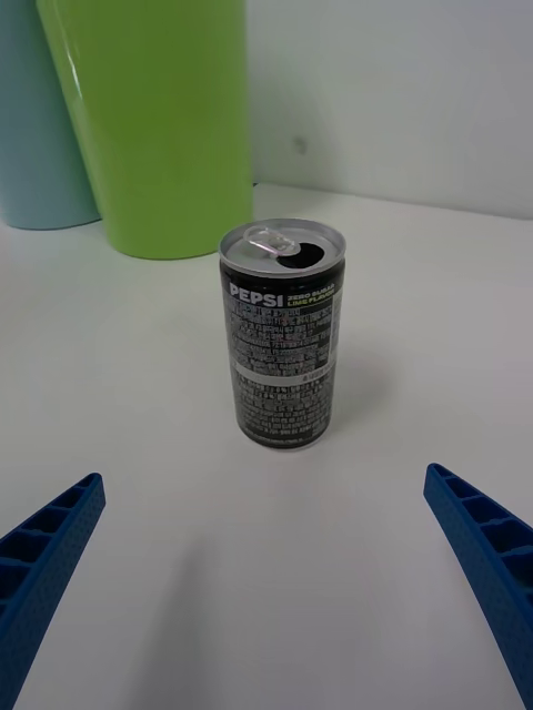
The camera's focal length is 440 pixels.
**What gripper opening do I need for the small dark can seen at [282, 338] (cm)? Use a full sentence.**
The physical width of the small dark can seen at [282, 338] comes out to 5 cm.

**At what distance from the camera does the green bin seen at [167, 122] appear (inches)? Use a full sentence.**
Relative to the camera, the green bin seen at [167, 122] sits at a depth of 13 in.

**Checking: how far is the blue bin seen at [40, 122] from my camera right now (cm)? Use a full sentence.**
The blue bin seen at [40, 122] is at a depth of 39 cm.

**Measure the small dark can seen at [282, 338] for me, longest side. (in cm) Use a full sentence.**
Based on the photo, the length of the small dark can seen at [282, 338] is estimated at 11 cm.

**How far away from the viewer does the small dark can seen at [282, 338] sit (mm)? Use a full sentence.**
The depth of the small dark can seen at [282, 338] is 177 mm.

